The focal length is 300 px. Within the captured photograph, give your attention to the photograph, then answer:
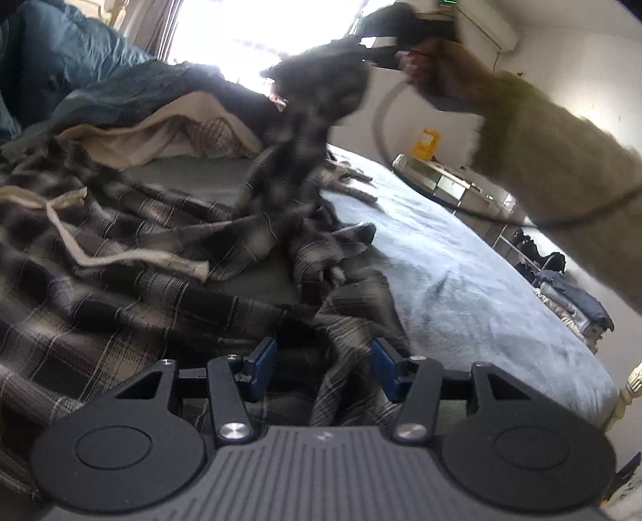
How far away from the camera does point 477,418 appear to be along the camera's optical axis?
0.200 feet

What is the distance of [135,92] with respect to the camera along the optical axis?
0.42m

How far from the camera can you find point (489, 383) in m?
0.08

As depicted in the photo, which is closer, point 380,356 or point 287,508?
point 287,508

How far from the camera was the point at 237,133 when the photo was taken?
558 mm

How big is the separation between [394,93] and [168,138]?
228.8 centimetres

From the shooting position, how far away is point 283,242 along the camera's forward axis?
30.8 centimetres

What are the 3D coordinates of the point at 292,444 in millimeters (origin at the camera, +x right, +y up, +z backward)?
(-7, -37, -57)

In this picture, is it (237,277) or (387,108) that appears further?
(387,108)

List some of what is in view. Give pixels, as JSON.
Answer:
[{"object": "wall air conditioner", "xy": [487, 31]}]

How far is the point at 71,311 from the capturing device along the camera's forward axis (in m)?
0.13

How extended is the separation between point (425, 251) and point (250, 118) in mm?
462

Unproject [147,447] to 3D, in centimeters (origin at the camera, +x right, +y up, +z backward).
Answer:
(-3.9, -3.8, -4.9)

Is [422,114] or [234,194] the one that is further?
[422,114]

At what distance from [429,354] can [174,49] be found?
275.2cm

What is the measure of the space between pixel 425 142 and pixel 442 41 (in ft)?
7.53

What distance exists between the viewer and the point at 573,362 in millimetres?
411

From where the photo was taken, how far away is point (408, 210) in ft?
2.71
